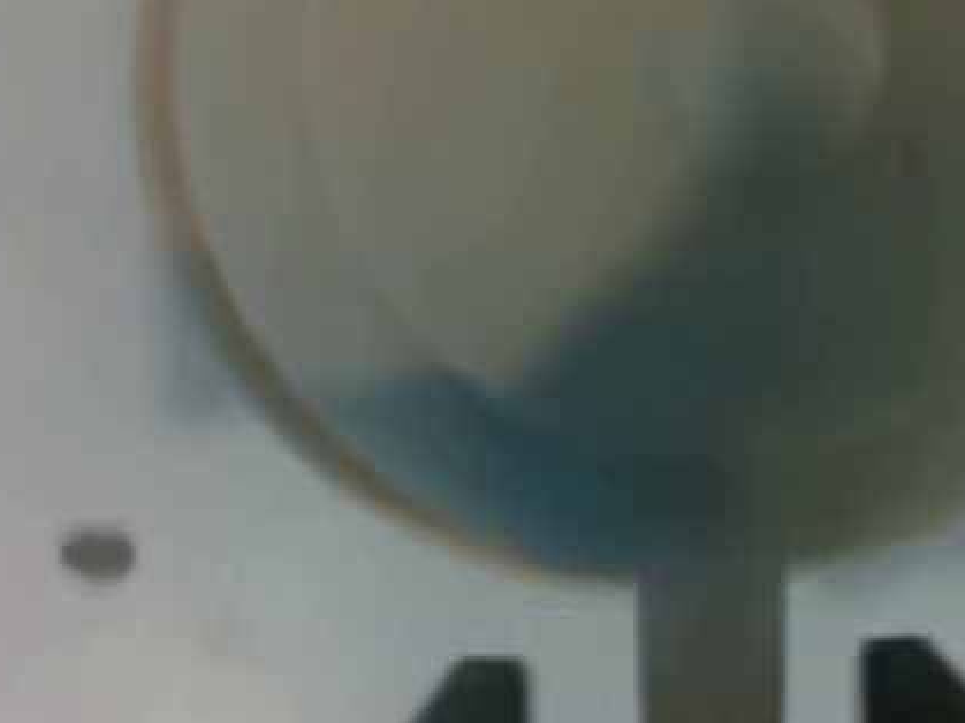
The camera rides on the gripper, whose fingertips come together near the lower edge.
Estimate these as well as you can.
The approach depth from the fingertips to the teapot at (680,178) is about 0.06 m.
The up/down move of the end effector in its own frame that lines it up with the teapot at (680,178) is 0.03 m up.
